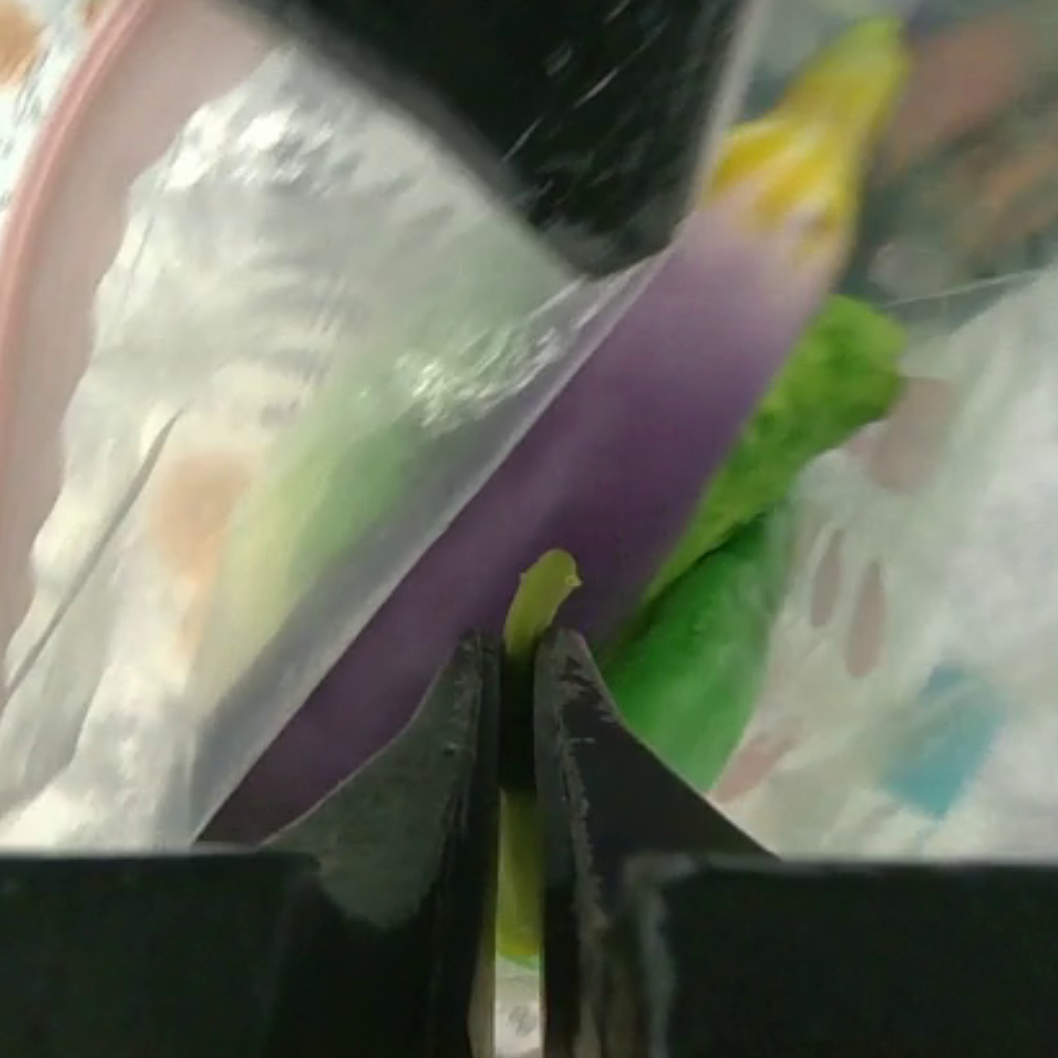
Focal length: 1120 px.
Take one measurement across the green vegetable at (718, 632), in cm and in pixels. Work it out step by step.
True size ≈ 2.1 cm
Edges: (665, 587), (766, 672)
Size in pixels = sqrt((766 - 665)^2 + (672 - 587)^2) = 132 px
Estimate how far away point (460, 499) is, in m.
0.155
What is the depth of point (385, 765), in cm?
9.2
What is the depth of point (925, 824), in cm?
40.9
